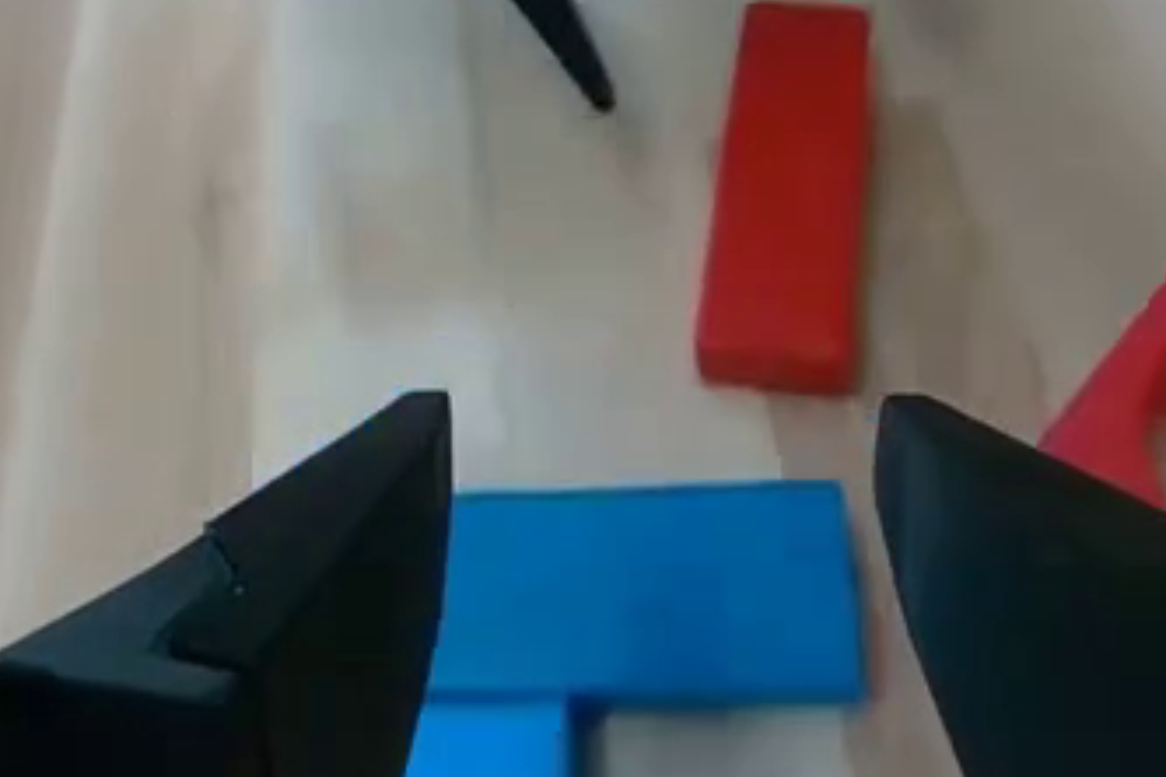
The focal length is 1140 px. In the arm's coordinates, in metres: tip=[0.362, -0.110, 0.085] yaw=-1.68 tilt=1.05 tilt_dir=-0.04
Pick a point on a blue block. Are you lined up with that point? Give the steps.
Blue block: pixel (632, 593)
Spot straight below the gripper: (700, 660)
Error right in the image ≈ -0.009 m
Error up in the image ≈ 0.010 m
Image right, in the arm's axes = (cos(yaw), sin(yaw)) = (cos(-1.68), sin(-1.68)) = (-0.109, -0.994)
Image up, in the arm's axes = (-sin(yaw), cos(yaw)) = (0.994, -0.109)
Move = error right * image right + error up * image up = -0.009 * (-0.109, -0.994) + 0.010 * (0.994, -0.109) = (0.011, 0.008) m
Goal = tip + move = (0.362, -0.110) + (0.011, 0.008) = (0.373, -0.102) m
Distance to move = sqrt(0.011^2 + 0.008^2) = 0.014 m
Lined up (within 0.02 m)? 0.014 < 0.02, so yes
